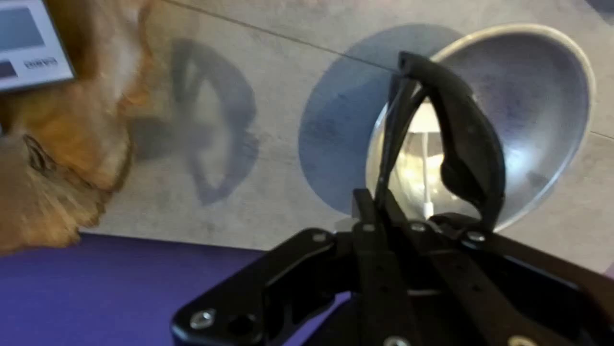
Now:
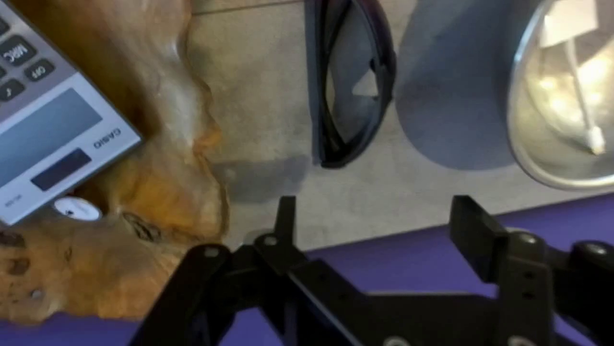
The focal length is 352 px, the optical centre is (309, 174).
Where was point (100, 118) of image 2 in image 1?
[41, 42]
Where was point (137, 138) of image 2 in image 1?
[69, 73]
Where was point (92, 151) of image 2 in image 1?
[20, 68]
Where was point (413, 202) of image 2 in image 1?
[292, 225]
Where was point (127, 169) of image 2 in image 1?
[46, 99]
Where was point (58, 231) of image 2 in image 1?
out of view
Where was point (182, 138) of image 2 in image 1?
[111, 89]
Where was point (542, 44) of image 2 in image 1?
[409, 129]
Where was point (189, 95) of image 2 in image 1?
[133, 55]
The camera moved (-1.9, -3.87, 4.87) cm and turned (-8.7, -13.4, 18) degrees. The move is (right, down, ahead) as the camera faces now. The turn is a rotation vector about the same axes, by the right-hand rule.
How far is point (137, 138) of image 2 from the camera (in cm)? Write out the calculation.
Match in image 1: (69, 73)
Lens distortion: small
Without the rotation = (69, 73) rotated by (8.7, 13.4, -18) degrees = (143, 92)
Disparity in y = 92 - 138 = -46 px
Pixels from centre = 92 - 174 = -82 px
Depth = (focal length × move down - pixels from centre × move ahead) / disparity = (352 × (-3.87) - (-82) × 4.87) / (-46) = (-1362.24 - (-399.34)) / (-46) = -962.9 / (-46) = 20.9 cm
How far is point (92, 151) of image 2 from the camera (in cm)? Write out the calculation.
Match in image 1: (20, 68)
Lens distortion: small
Without the rotation = (20, 68) rotated by (8.7, 13.4, -18) degrees = (106, 102)
Disparity in y = 102 - 151 = -49 px
Pixels from centre = 102 - 174 = -72 px
Depth = (focal length × move down - pixels from centre × move ahead) / disparity = (352 × (-3.87) - (-72) × 4.87) / (-49) = (-1362.24 - (-350.64)) / (-49) = -1011.6 / (-49) = 20.6 cm
